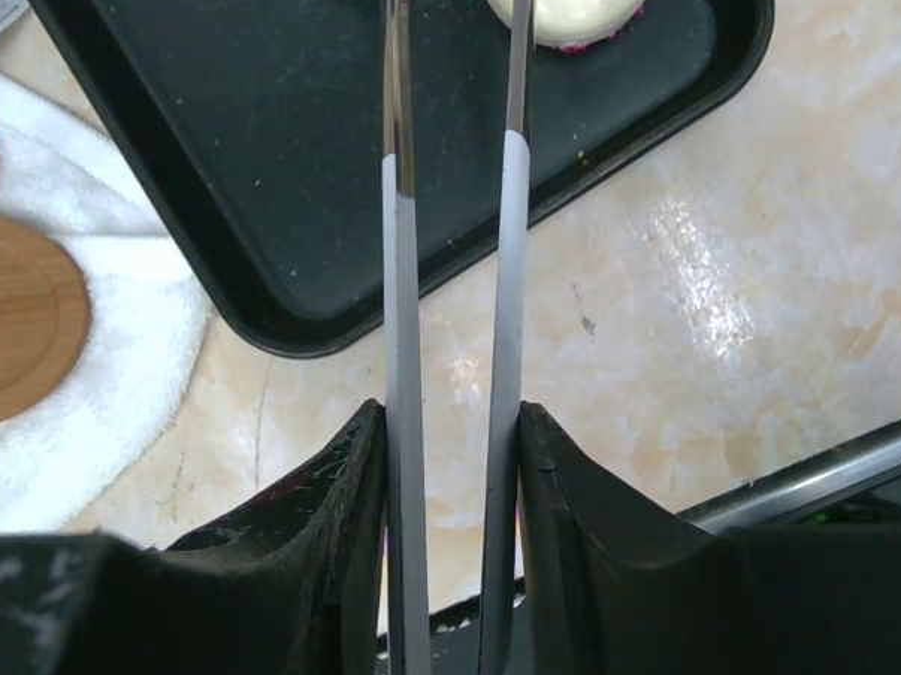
Does the tray @ (220, 53) lie to the right of the gripper in the frame?
no
On which side of the gripper's jaws does the towel @ (0, 478) appear in the photo, left or right?
left
From the towel @ (0, 478), is the tray @ (220, 53) down or up in the frame?
up
